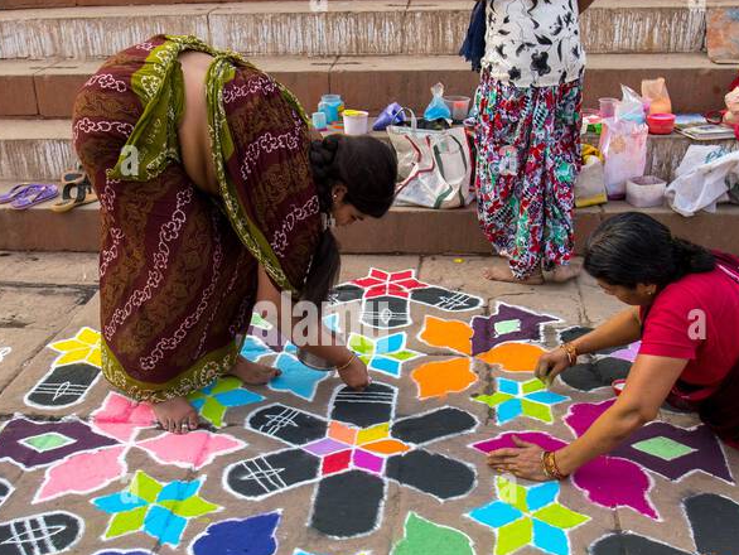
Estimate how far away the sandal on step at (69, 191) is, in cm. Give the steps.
Opposite edges: (55, 198), (95, 198)
Real size ≈ 21.0 cm
Size in pixels = 95 - 55 = 40 px
Focal length ≈ 930 px
Distance from the camera = focal length · real size / size in pixels = 930 · 21.0 / 40 = 488.2 cm
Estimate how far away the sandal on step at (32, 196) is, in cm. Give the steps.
Opposite edges: (7, 197), (59, 192)
Real size ≈ 27.7 cm
Size in pixels = √((59 - 7)² + (197 - 192)²) = 52 px
Distance from the camera = focal length · real size / size in pixels = 930 · 27.7 / 52 = 495.4 cm
